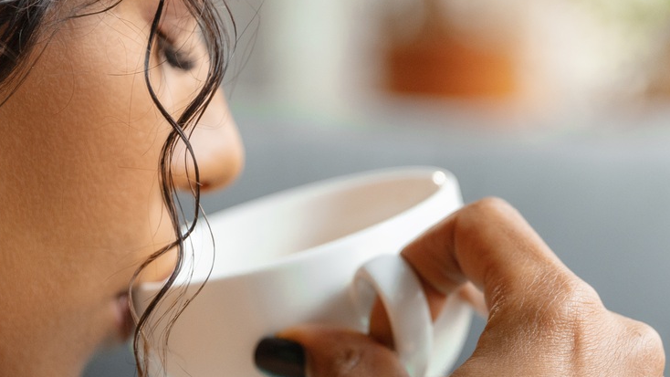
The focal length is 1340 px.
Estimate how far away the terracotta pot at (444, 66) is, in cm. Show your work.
Edge pixels: (385, 58), (518, 69)
Real span ≈ 20.9 cm
Apparent span = √((518 − 385)² + (69 − 58)²) = 133 px
Depth = focal length × real span / apparent span = 1340 × 20.9 / 133 = 210.6 cm
